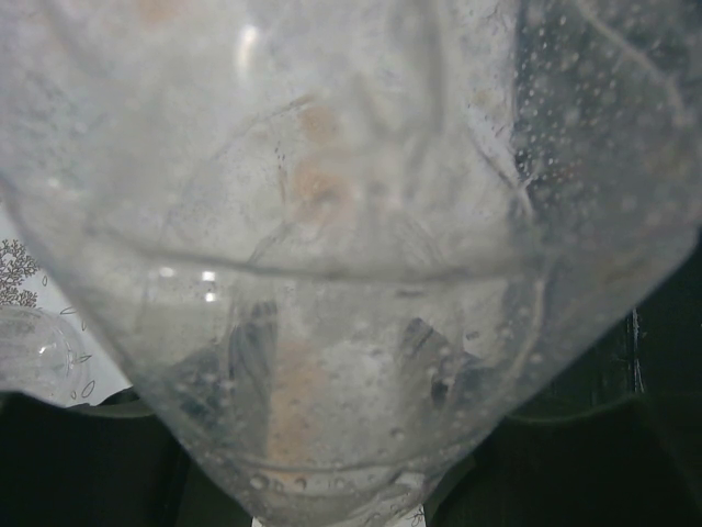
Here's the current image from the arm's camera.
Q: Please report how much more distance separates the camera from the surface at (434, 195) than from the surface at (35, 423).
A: 20.1cm.
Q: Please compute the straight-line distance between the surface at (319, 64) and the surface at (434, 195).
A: 10.7cm.
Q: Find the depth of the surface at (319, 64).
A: 26.0cm.
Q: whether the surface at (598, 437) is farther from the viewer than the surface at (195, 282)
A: No.
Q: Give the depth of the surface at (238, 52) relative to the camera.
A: 26.4cm.
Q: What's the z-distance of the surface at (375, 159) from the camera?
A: 24.7cm.
